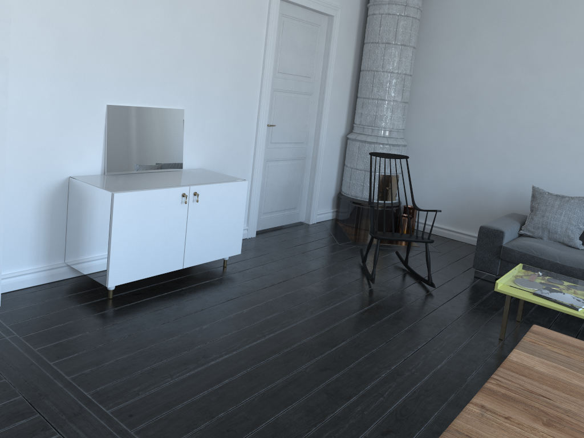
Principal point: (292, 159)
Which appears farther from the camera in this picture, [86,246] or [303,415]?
[86,246]

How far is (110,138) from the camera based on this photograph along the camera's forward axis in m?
3.62

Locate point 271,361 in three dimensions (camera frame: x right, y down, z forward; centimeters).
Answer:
(-11, 111, 276)

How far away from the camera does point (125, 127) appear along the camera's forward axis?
12.2ft

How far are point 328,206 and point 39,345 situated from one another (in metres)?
3.89

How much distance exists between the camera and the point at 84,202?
3325mm

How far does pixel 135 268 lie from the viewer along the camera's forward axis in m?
3.32

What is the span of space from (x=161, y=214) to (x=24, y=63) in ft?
4.17

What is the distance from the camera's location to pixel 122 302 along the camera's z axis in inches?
129

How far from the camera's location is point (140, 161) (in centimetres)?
382

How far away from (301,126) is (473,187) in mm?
2068

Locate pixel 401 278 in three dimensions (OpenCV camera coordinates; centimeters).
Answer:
(94, 102, 432)

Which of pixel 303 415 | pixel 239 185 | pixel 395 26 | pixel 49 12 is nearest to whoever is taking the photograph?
pixel 303 415

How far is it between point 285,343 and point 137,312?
958mm

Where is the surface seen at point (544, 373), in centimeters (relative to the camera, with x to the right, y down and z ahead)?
(76, 64, 151)

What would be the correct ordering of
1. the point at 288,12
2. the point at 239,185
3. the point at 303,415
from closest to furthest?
1. the point at 303,415
2. the point at 239,185
3. the point at 288,12

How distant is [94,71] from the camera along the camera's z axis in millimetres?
3465

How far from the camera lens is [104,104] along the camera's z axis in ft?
11.7

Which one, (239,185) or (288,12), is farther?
(288,12)

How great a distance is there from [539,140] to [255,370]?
402 cm

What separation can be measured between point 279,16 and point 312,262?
2.38 metres

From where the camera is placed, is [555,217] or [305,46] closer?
[555,217]

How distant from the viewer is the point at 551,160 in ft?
17.0
